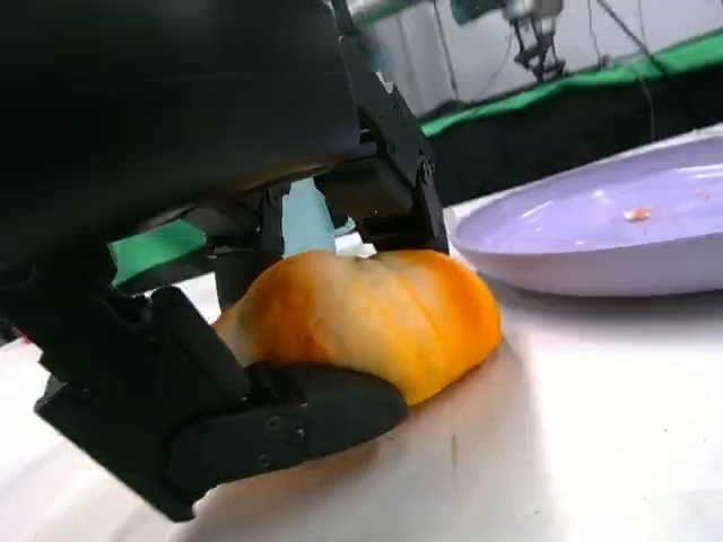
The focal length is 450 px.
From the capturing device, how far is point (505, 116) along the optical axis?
2.484ft

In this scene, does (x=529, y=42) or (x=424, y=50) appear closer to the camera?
(x=529, y=42)

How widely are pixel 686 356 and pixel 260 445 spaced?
112mm

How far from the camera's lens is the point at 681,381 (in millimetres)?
110

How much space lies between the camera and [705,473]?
0.275 ft

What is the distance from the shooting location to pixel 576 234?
0.774 ft

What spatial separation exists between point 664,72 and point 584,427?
794 mm

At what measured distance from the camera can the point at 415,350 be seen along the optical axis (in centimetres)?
11.8

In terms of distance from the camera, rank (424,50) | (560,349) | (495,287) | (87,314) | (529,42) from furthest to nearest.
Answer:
(424,50), (529,42), (495,287), (560,349), (87,314)

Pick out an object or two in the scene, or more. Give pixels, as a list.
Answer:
- roll [373,315]

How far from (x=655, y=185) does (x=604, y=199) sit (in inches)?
1.12

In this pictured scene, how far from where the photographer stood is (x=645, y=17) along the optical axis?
1.744 meters

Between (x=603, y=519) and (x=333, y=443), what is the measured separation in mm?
54

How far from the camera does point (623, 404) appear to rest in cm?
10.9

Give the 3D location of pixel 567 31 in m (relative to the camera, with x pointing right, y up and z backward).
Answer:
(0.802, 0.973, -1.765)

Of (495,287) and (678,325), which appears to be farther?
(495,287)

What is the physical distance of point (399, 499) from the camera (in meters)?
0.103

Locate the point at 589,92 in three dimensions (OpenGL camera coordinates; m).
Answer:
(0.364, 0.298, -0.724)
